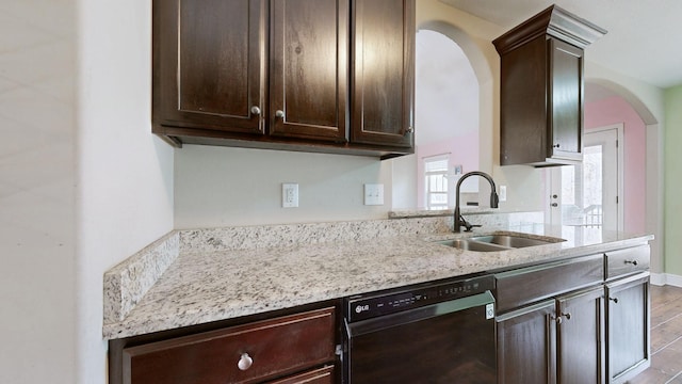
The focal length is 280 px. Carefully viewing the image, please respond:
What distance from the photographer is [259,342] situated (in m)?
0.74

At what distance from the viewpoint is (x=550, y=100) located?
1.86 metres

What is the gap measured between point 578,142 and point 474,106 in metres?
2.67

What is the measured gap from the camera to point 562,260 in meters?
1.34

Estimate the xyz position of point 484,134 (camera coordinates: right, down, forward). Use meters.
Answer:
(1.11, -0.44, 2.18)

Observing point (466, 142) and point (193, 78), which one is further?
point (466, 142)

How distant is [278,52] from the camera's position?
109 centimetres

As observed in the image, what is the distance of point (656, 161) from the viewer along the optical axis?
3.45 meters

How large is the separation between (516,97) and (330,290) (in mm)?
2020

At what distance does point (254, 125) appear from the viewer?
107 centimetres

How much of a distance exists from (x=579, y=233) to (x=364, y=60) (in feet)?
5.70

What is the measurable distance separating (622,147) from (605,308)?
355cm

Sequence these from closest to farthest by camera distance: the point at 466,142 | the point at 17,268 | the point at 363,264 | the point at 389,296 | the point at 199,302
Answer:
the point at 17,268, the point at 199,302, the point at 389,296, the point at 363,264, the point at 466,142

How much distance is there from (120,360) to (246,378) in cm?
29

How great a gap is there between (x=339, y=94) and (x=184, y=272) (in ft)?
2.97

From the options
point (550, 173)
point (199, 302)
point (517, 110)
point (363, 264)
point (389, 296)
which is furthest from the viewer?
point (550, 173)

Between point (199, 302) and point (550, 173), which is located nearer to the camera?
point (199, 302)

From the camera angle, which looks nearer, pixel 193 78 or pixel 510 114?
pixel 193 78

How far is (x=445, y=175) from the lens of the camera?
240 inches

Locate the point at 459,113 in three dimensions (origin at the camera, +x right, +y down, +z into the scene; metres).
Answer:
(2.06, -1.36, 4.90)

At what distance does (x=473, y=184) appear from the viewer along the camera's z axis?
9.98ft

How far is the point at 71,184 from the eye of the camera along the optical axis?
1.75 feet

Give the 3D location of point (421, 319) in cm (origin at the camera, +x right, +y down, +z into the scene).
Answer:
(27, 43, 96)
